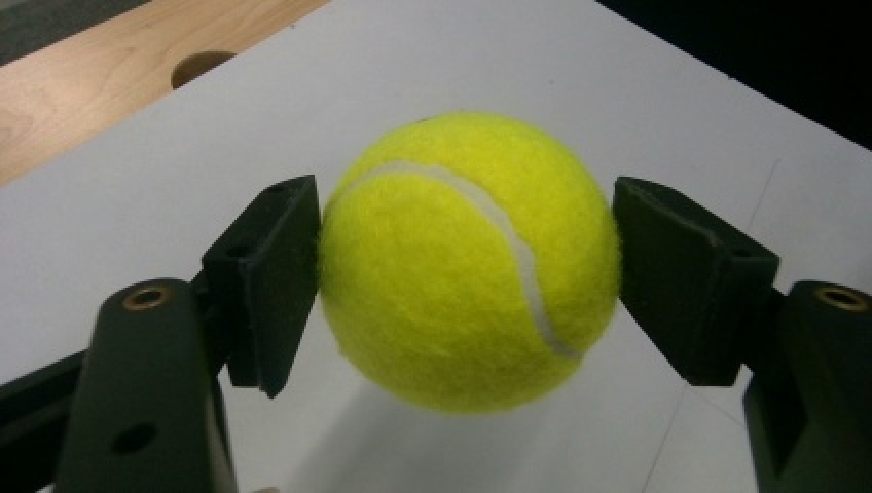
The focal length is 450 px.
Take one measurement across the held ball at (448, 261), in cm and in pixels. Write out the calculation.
Real size: about 6.1 cm
Edge pixels: (321, 261), (620, 261)
Size in the image = 620 - 321 = 299 px
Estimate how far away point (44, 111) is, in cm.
25.0
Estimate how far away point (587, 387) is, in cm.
19.7
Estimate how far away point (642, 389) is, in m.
0.202
